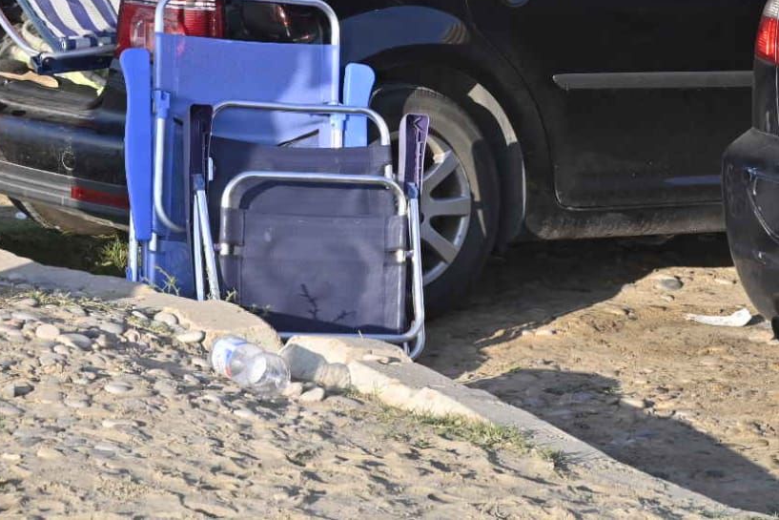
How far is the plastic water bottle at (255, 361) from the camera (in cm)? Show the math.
Endpoints: (211, 348), (290, 383)
True span ≈ 20.2 cm
Span in the image = √((290 - 211)² + (383 - 348)²) = 86 px
Focal length ≈ 4090 px
Depth = focal length × true span / span in the image = 4090 × 20.2 / 86 = 960.7 cm
